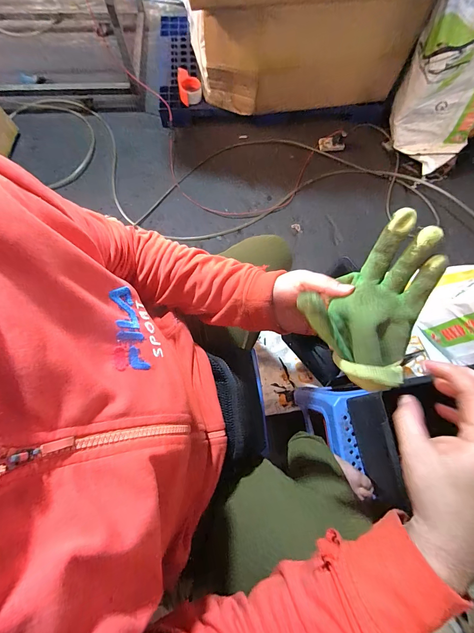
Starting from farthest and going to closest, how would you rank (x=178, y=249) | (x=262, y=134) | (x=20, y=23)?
(x=20, y=23) > (x=262, y=134) > (x=178, y=249)

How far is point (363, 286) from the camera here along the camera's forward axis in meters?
0.281

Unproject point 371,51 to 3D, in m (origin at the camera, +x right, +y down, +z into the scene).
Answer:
(0.506, -0.996, 1.080)

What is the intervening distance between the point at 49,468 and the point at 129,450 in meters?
0.048

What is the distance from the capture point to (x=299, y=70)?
1.114 metres

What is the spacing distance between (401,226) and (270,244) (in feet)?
1.094

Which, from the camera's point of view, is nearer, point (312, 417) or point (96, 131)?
point (312, 417)

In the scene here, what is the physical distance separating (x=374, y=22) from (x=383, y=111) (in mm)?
416

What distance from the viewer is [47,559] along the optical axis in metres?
0.150

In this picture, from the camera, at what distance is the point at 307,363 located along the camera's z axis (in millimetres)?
1004

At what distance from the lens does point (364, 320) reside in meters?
0.272

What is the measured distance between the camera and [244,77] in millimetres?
1125

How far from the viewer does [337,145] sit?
51.11 inches

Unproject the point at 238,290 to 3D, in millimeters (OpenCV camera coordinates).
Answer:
(2, -31, 345)

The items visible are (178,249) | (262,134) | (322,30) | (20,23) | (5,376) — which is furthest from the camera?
(20,23)

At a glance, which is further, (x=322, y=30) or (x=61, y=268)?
(x=322, y=30)

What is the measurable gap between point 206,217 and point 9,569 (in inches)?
46.56

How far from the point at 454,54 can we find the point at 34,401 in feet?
5.131

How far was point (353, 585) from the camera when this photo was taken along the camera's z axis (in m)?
0.218

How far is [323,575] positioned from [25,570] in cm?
22.7

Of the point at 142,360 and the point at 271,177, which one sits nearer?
the point at 142,360

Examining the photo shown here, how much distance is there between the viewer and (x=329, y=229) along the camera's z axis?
118.0 centimetres

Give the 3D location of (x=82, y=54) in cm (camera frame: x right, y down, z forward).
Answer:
(-71.2, -120.3, 132.0)
